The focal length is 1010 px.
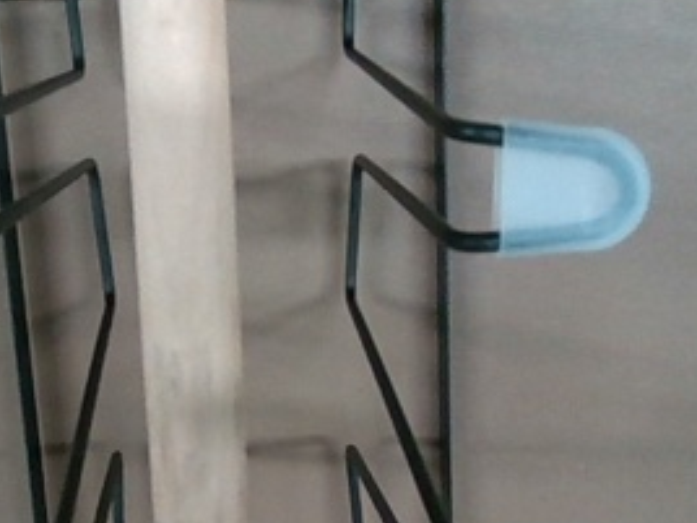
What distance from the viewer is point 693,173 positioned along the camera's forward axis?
31.3cm

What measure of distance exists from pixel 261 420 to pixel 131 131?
19.2 centimetres

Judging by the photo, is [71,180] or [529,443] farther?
[529,443]

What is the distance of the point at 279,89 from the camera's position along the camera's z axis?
299 mm

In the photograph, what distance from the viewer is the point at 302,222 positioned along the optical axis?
1.004 ft

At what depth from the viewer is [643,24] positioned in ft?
1.00

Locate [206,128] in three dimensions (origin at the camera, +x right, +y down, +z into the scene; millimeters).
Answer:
(-19, -17, 134)

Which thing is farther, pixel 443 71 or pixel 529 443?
pixel 529 443

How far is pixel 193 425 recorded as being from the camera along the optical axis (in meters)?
0.14

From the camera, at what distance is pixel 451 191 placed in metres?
0.31

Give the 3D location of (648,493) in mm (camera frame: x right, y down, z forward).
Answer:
(96, 75, 330)

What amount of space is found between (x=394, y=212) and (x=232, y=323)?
0.17 meters

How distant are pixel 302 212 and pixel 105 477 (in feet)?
0.35

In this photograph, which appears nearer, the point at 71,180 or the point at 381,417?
the point at 71,180

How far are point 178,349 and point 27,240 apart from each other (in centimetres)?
18.1

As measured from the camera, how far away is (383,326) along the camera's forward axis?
31.3 centimetres

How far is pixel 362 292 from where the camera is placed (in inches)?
12.25

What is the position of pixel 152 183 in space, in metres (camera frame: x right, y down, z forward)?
(-0.026, -0.010, 0.134)

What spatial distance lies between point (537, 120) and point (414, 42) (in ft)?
0.14

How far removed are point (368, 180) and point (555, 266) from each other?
0.06m

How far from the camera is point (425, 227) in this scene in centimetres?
30.7
